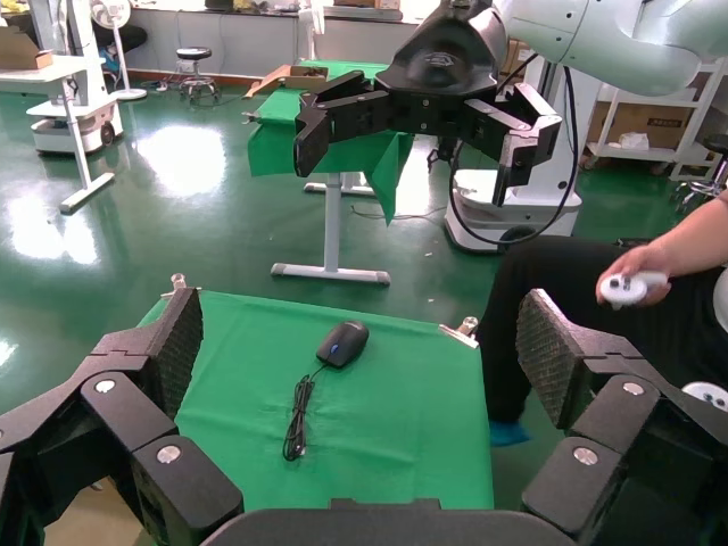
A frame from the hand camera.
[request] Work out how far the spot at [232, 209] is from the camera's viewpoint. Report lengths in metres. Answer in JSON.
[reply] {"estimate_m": 2.71}
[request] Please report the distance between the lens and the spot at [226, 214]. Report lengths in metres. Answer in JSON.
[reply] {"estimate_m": 2.67}
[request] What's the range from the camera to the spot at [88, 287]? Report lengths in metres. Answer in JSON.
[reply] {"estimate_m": 1.99}
